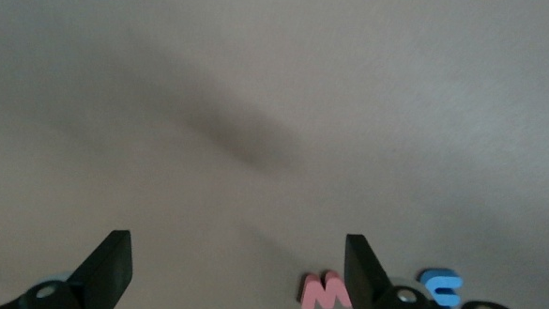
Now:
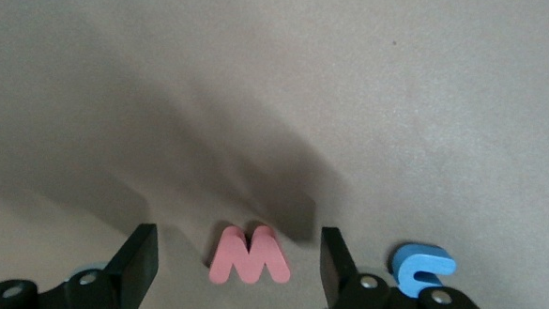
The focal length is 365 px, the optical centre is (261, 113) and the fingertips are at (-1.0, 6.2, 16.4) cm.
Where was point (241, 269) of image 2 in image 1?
[321, 301]
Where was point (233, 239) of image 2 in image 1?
[314, 282]
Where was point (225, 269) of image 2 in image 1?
[311, 302]
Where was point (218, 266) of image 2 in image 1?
[306, 301]
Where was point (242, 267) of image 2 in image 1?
[322, 300]
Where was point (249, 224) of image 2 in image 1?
[322, 272]
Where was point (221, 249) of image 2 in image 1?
[307, 289]
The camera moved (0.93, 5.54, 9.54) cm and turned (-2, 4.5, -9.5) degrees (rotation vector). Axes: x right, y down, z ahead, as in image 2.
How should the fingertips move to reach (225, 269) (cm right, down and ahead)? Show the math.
In image 1: (311, 302)
Lens distortion: small
Without the rotation = (311, 302) rotated by (2, -4.5, 9.5) degrees = (252, 289)
Disparity in x = 252 - 225 = 27 px
Pixels from centre = 252 - 261 = -9 px
Depth = (focal length · move right - pixels from centre · move ahead) / disparity = (365 · 0.93 - (-9) · 9.54) / 27 = (339.45 - (-85.86)) / 27 = 425.31 / 27 = 15.8 cm
Right of the camera = (x - centre x) · depth / focal length = (225 - 261) · 15.8 / 365 = -1.6 cm
Down from the camera = (y - centre y) · depth / focal length = (269 - 113) · 15.8 / 365 = 6.8 cm
From the fingertips = (right, down, depth) - fingertips = (-1.6, 6.8, 15.8) - (-1.0, 6.2, 16.4) = (-0.6, 0.6, -0.6) cm
Between the fingers? yes
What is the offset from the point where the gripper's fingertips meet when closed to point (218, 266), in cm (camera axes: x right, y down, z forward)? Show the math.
In image 1: (306, 301)
Lens distortion: small
Without the rotation = (306, 301) rotated by (2, -4.5, 9.5) degrees = (247, 287)
Disparity in x = 247 - 218 = 29 px
Pixels from centre = 247 - 261 = -14 px
Depth = (focal length · move right - pixels from centre · move ahead) / disparity = (365 · 0.93 - (-14) · 9.54) / 29 = (339.45 - (-133.56)) / 29 = 473.01 / 29 = 16.3 cm
Right of the camera = (x - centre x) · depth / focal length = (218 - 261) · 16.3 / 365 = -1.9 cm
Down from the camera = (y - centre y) · depth / focal length = (266 - 113) · 16.3 / 365 = 6.8 cm
From the fingertips = (right, down, depth) - fingertips = (-1.9, 6.8, 16.3) - (-1.0, 6.2, 16.4) = (-0.9, 0.6, -0.1) cm
Between the fingers? yes
